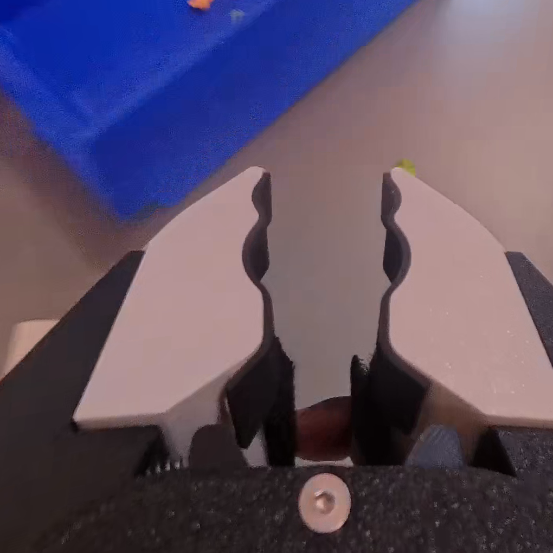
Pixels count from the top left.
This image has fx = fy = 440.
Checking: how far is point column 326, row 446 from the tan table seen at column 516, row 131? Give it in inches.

It comes to 8.0 in.

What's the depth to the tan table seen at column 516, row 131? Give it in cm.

Maybe 23.6 cm.

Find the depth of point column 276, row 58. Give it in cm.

19.6 cm, roughly.

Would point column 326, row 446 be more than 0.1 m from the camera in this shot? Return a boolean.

True

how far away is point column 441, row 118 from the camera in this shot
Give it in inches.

Maybe 9.6 in.

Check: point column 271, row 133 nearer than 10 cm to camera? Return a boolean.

False

